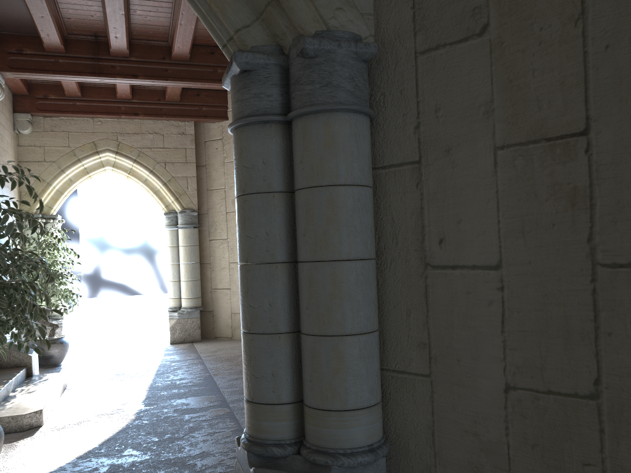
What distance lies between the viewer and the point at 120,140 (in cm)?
699

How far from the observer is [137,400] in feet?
14.1

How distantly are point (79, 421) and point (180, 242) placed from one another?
3.73 metres

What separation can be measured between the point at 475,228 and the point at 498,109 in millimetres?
341

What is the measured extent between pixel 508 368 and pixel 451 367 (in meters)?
0.18

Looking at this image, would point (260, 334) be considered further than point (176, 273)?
No

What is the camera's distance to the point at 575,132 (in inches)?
55.1

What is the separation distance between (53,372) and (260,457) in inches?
179

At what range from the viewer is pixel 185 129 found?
7.24 m

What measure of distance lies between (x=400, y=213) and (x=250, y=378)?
2.44 feet

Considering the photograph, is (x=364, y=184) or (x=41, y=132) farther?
(x=41, y=132)

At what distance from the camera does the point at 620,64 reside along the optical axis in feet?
4.34

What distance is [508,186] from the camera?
153cm

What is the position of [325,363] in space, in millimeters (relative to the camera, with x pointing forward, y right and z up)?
(1695, 30, -314)

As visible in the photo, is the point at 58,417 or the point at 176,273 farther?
the point at 176,273

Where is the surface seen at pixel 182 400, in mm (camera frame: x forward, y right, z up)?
(4225, -1033, -1074)

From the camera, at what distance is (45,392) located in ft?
13.7

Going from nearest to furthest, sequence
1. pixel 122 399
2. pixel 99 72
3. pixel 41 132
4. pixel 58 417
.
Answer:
1. pixel 58 417
2. pixel 122 399
3. pixel 99 72
4. pixel 41 132

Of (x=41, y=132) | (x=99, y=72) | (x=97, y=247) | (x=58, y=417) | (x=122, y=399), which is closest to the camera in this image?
(x=58, y=417)

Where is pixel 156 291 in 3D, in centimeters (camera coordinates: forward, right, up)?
(892, -259, -48)

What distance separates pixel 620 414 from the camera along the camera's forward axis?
135 cm

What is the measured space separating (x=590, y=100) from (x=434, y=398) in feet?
3.16

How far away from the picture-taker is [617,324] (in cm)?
135
